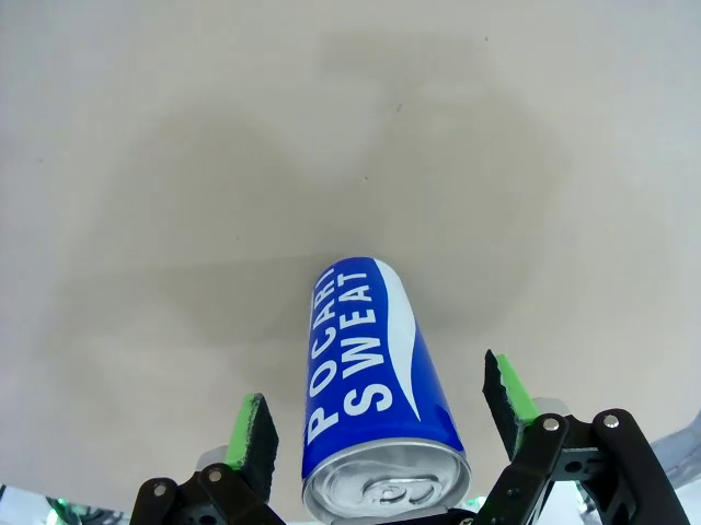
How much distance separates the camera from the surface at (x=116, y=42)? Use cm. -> Roughly 15.7 cm
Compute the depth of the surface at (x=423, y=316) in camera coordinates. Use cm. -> Roughly 23.5 cm
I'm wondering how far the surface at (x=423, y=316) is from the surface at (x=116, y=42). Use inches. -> Roughly 9.2 in
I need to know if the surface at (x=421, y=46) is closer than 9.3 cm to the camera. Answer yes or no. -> No
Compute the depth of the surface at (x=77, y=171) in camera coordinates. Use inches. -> Roughly 7.2 in
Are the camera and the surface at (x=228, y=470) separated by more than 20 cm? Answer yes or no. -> No
